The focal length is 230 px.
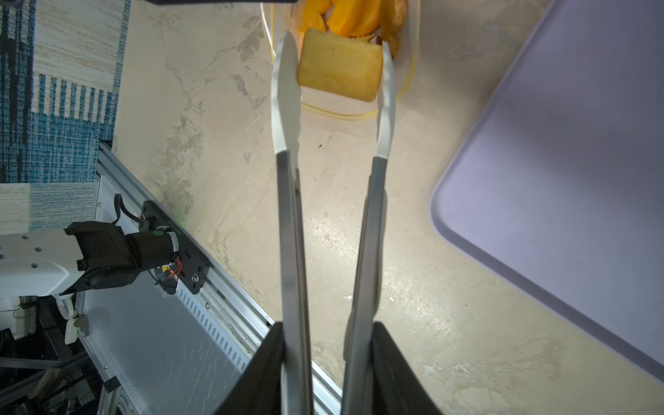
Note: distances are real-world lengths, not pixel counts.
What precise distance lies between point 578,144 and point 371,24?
0.190 metres

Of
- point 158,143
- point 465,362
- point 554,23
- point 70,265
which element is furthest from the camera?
point 158,143

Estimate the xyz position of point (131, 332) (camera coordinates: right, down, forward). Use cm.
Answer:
(-47.4, 28.3, 55.9)

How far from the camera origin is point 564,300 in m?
0.194

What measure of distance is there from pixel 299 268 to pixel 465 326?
0.227m

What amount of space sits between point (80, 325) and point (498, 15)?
1.076 metres

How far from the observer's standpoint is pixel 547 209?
19.3 centimetres

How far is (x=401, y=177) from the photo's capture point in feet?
0.802

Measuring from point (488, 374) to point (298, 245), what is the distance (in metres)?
0.259

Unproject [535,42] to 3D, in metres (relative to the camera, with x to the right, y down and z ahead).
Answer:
(0.166, -0.123, 0.187)

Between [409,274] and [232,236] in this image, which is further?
[232,236]

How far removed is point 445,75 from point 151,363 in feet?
2.437

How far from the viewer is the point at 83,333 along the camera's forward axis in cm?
67.5

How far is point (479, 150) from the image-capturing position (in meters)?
0.211

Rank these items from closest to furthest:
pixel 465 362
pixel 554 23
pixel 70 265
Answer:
1. pixel 554 23
2. pixel 465 362
3. pixel 70 265

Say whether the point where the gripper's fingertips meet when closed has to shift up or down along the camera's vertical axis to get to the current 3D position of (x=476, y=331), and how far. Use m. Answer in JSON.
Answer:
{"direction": "down", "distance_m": 0.063}

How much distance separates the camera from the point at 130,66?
0.453 meters

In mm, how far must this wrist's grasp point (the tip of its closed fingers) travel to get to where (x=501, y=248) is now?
194

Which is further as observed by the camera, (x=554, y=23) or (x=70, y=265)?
(x=70, y=265)

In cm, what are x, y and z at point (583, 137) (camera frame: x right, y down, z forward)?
(19.7, -4.9, 18.0)

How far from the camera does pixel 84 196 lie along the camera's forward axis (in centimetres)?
57.2

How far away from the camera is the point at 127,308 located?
555 mm

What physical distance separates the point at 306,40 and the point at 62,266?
14.99 inches

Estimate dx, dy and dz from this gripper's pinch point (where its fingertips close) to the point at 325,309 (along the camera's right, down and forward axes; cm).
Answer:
(-0.4, 7.4, 20.8)

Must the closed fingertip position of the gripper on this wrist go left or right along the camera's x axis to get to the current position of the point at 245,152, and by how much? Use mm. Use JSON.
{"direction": "left", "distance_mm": 121}

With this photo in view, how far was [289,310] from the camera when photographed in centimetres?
8.0

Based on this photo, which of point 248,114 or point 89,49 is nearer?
point 248,114
